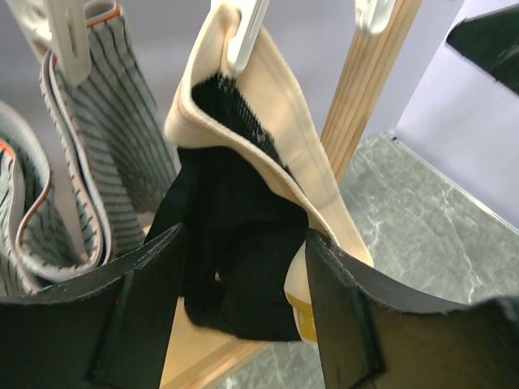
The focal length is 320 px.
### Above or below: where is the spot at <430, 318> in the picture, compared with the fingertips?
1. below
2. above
1. below

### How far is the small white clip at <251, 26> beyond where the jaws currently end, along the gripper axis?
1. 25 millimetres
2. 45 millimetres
2. 45 millimetres

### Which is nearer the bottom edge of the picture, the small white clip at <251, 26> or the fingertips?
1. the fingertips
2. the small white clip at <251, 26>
1. the fingertips

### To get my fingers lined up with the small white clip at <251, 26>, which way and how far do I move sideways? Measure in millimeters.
3 millimetres to the right

